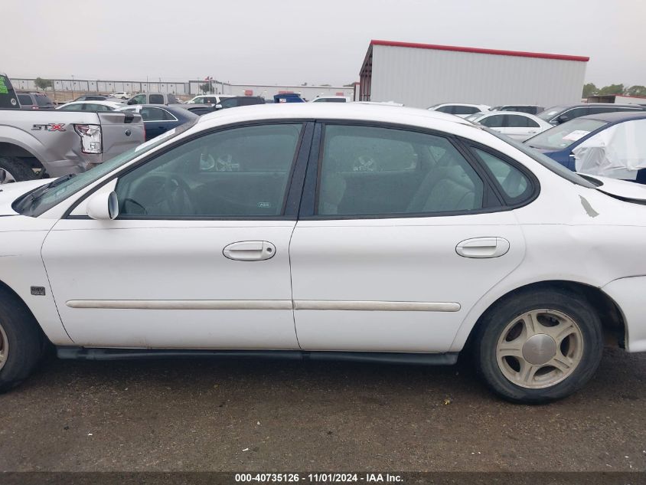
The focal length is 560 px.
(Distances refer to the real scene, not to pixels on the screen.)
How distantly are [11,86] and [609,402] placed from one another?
8959mm

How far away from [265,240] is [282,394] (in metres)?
0.98

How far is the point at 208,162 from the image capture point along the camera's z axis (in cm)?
327

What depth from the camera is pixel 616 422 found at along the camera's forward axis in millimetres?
3081

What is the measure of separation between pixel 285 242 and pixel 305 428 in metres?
0.99

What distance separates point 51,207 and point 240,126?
3.72 ft

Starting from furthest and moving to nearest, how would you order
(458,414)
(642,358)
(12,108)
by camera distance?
(12,108) > (642,358) > (458,414)

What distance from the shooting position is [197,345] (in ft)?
10.3

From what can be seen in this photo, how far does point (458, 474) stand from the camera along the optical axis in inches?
104

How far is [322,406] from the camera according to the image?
3.20 m

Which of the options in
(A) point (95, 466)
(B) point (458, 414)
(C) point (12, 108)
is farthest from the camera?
(C) point (12, 108)

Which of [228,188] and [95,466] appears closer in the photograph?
[95,466]

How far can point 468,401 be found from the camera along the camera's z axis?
10.7 feet

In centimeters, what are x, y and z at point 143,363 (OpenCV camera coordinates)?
(-118, 79, 369)

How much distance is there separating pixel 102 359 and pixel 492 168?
243 centimetres

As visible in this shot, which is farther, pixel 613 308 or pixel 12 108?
pixel 12 108

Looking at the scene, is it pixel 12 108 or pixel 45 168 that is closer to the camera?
pixel 45 168

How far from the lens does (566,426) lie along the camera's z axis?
3.04 metres

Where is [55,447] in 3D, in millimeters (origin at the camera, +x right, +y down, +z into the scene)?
(-1330, 1019, 2802)

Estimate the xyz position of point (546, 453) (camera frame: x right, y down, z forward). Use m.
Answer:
(1.11, 1.05, 2.80)

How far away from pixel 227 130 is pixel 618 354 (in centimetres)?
309

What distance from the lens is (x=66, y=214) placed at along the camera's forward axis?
3058 mm

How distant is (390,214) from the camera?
3035 millimetres
